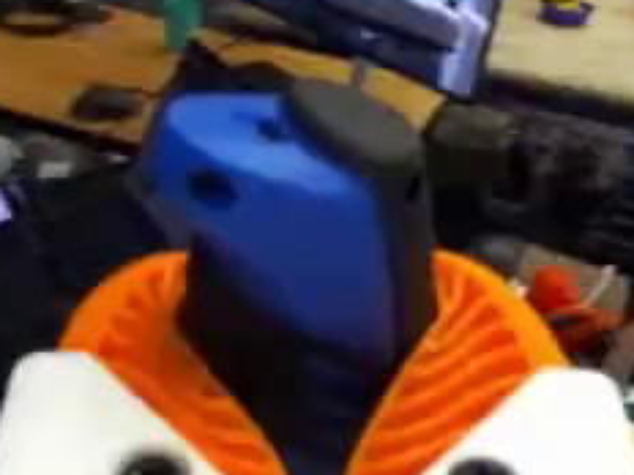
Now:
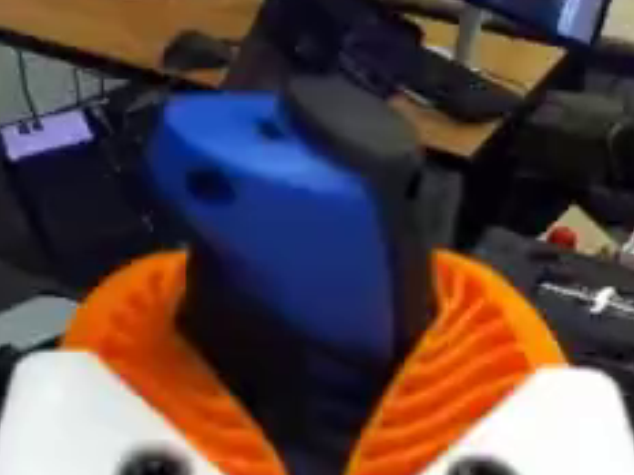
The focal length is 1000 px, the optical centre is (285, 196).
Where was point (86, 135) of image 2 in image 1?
[3, 214]
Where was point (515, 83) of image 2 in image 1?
[409, 115]
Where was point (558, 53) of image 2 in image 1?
[442, 97]
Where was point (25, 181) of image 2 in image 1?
out of view
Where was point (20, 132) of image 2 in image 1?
out of view
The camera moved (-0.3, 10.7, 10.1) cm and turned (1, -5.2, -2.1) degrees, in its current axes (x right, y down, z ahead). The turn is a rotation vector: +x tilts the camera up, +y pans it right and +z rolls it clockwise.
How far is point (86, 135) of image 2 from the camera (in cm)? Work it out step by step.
In image 1: (3, 214)
Lens distortion: small
With the camera's turn undone = (3, 214) rotated by (-1, 5.2, 2.1) degrees = (98, 222)
Shift in y = 222 - 135 = 87 px
Pixels from centre = 222 - 196 = 26 px
Depth = (focal length * move down - pixels from centre * move ahead) / shift = (1000 * 10.7 - 26 * 10.1) / 87 = (10700 - 262.6) / 87 = 10437.4 / 87 = 120.0 cm
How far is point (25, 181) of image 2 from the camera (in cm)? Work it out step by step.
In image 1: out of view, so can't triangulate
Depth: about 110.8 cm
